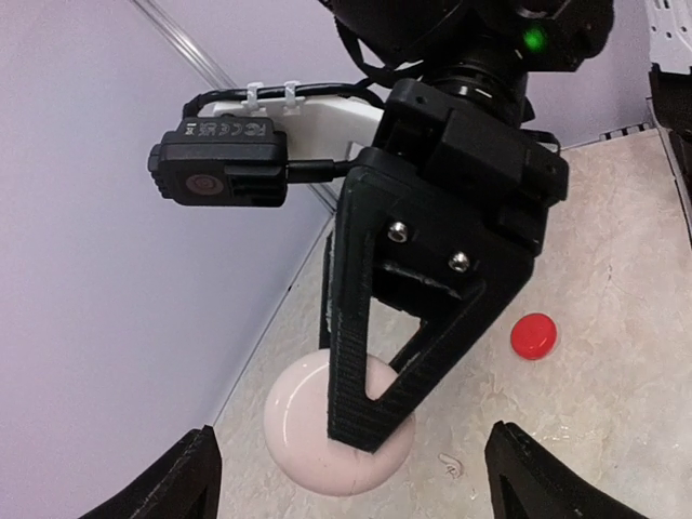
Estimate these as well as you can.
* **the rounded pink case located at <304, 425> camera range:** 10.7 cm
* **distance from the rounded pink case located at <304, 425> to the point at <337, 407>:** 1.3 cm
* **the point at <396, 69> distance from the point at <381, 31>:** 2.8 cm
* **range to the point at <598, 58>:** 43.5 cm
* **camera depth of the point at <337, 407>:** 10.3 cm
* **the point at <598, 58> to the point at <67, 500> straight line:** 112.0 cm
